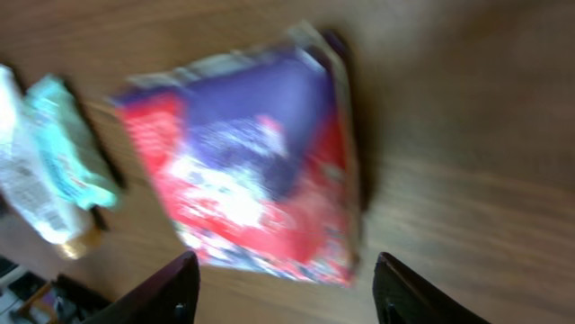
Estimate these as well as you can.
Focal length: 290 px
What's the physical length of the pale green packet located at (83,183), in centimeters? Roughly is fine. Approximately 14 centimeters.
